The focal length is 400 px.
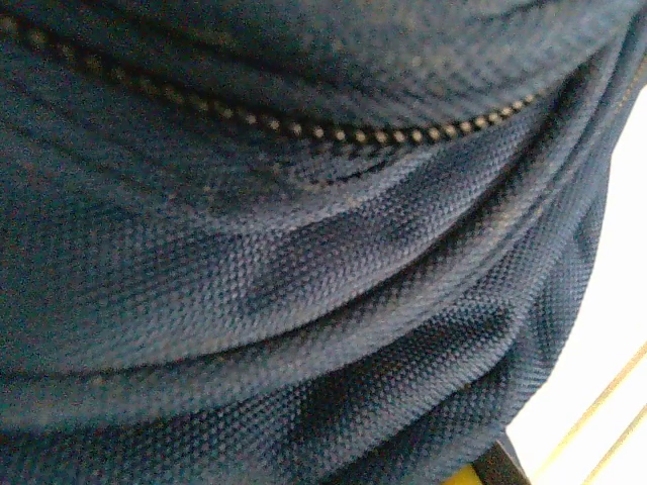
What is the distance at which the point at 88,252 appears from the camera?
68mm

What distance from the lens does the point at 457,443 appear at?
60mm

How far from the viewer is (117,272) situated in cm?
6.8

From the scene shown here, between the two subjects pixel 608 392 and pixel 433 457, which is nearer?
pixel 433 457

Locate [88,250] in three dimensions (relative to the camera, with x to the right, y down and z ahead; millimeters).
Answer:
(-41, 2, 68)

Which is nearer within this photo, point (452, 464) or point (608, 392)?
point (452, 464)

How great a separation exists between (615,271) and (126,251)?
23.7 centimetres

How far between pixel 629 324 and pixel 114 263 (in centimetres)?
25.3

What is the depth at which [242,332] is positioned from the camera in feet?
0.231

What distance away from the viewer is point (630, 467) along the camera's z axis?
21.5 centimetres

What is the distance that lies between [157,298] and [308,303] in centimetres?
2.6

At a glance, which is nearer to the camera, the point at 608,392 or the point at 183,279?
the point at 183,279

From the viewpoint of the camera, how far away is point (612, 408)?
209mm

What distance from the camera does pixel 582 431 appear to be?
0.658 feet

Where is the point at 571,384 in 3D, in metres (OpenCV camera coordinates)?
(0.125, 0.073, 0.198)

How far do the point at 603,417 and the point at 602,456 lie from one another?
0.020m

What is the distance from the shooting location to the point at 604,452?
8.17 inches
